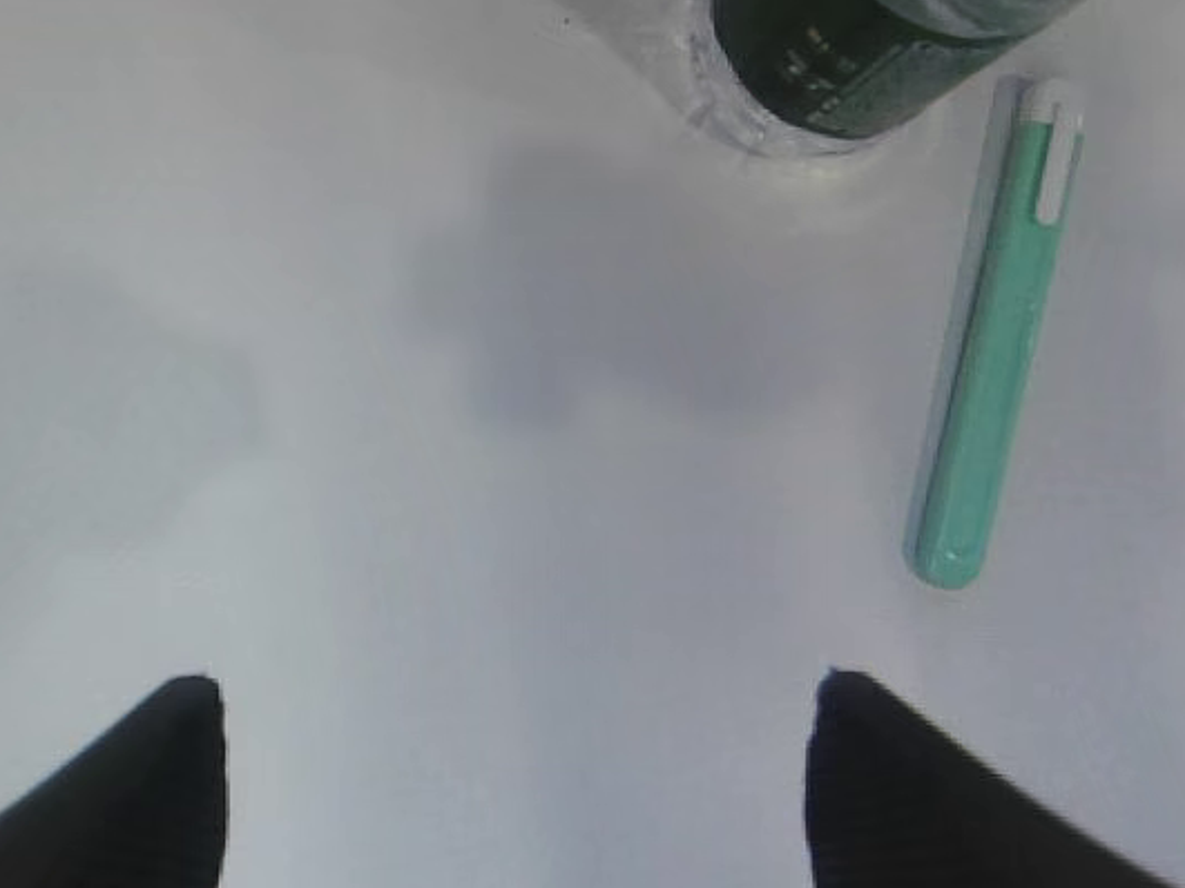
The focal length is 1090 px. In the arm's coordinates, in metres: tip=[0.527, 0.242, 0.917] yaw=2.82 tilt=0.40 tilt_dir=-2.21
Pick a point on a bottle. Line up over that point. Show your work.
Bottle: pixel (837, 52)
Spot straight below the gripper: (433, 614)
Offset right in the image ≈ 0.071 m
Offset up in the image ≈ 0.114 m
Image right, in the arm's axes = (cos(yaw), sin(yaw)) = (cos(2.82), sin(2.82)) = (-0.949, 0.316)
Image up, in the arm's axes = (-sin(yaw), cos(yaw)) = (-0.316, -0.949)
Move = offset right × image right + offset up × image up = 0.071 × (-0.949, 0.316) + 0.114 × (-0.316, -0.949) = (-0.103, -0.086) m
Target = tip + move = (0.527, 0.242) + (-0.103, -0.086) = (0.424, 0.156) m
Length of the move = √((-0.103)² + (-0.086)²) = 0.134 m
Lined up to begin with (within 0.02 m)? 0.134 ≥ 0.02, so no
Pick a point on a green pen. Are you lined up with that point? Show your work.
Green pen: pixel (1029, 210)
Spot straight below the gripper: (433, 614)
Offset right in the image ≈ 0.143 m
Offset up in the image ≈ 0.099 m
Image right, in the arm's axes = (cos(yaw), sin(yaw)) = (cos(2.82), sin(2.82)) = (-0.949, 0.316)
Image up, in the arm's axes = (-sin(yaw), cos(yaw)) = (-0.316, -0.949)
Move = offset right × image right + offset up × image up = 0.143 × (-0.949, 0.316) + 0.099 × (-0.316, -0.949) = (-0.167, -0.049) m
Target = tip + move = (0.527, 0.242) + (-0.167, -0.049) = (0.360, 0.193) m
Length of the move = √((-0.167)² + (-0.049)²) = 0.174 m
Lined up (within 0.02 m)? 0.174 ≥ 0.02, so no
